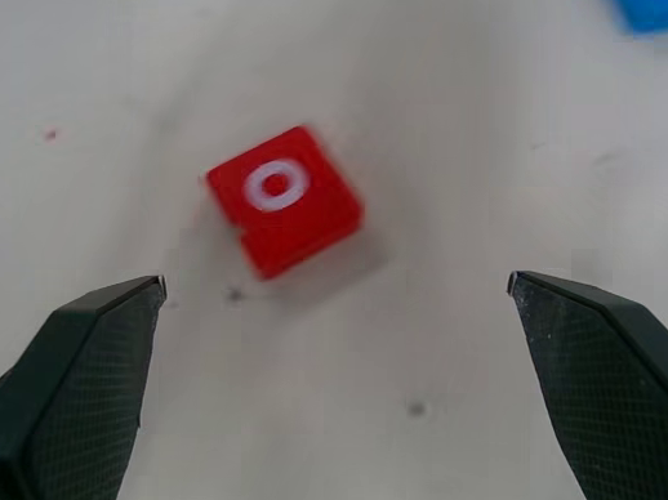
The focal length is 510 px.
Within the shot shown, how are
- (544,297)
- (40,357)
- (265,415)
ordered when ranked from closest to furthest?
1. (40,357)
2. (544,297)
3. (265,415)

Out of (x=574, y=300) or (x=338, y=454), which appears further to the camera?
(x=338, y=454)

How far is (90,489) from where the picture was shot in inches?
2.63

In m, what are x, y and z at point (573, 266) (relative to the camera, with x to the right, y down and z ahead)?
(0.066, 0.004, 0.142)

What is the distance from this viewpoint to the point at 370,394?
133mm

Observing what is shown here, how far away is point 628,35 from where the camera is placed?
6.94 inches

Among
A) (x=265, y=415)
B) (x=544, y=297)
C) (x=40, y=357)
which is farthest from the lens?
(x=265, y=415)

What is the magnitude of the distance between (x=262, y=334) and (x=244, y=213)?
3.4 centimetres

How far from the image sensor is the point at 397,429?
0.129m

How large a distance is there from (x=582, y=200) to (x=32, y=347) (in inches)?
5.71

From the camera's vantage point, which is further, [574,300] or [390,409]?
[390,409]

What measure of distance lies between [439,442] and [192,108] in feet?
0.411

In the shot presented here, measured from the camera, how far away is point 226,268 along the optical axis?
0.147m

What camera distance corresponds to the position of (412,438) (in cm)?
12.7

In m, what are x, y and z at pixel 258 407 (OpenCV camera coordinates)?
(-0.020, 0.041, 0.131)

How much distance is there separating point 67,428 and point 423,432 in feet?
0.291

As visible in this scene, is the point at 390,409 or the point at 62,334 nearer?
the point at 62,334

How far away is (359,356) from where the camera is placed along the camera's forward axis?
13.8 centimetres

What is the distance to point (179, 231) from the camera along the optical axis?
151mm

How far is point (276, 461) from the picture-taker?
125 millimetres

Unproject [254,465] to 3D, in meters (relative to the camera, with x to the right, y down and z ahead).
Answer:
(-0.019, 0.053, 0.123)

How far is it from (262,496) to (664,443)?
88mm
